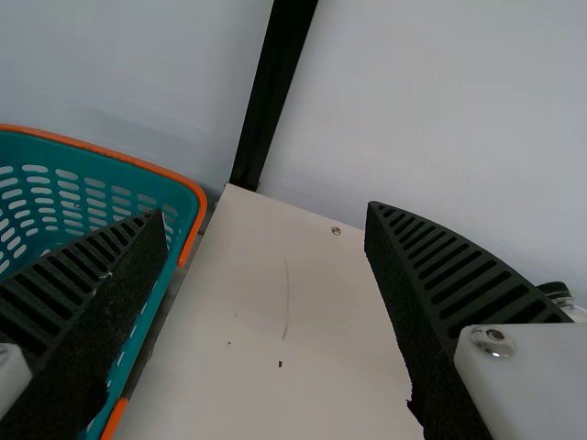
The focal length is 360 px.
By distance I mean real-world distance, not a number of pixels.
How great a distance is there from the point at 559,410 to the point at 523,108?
49.1 centimetres

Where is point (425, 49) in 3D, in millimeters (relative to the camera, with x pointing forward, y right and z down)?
(415, 154, -193)

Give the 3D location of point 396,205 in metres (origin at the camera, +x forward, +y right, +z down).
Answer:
(0.593, 0.171, -0.014)

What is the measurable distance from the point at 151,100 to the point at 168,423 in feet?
1.378

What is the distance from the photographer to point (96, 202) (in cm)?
51.2

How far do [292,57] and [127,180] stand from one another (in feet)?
0.889

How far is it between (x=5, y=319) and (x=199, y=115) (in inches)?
19.16

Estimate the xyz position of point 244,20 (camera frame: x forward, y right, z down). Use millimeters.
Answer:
(419, -58, -229)

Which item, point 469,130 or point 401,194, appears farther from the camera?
point 401,194

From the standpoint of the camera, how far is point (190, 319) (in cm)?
40.3

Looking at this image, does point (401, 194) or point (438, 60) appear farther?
point (401, 194)

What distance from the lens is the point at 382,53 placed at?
427 mm

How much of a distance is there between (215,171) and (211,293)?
237mm

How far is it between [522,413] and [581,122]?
20.84 inches

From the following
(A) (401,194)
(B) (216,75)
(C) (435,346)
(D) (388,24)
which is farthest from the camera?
(A) (401,194)

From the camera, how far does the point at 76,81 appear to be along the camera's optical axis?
520 millimetres

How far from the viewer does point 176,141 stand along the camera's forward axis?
56.8cm

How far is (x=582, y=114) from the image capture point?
0.436 meters

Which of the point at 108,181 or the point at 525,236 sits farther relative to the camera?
the point at 525,236

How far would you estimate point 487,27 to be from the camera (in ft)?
1.271

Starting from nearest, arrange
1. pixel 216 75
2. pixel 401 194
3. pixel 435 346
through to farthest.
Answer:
pixel 435 346, pixel 216 75, pixel 401 194

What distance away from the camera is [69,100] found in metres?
0.546

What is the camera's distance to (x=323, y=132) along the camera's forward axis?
20.50 inches
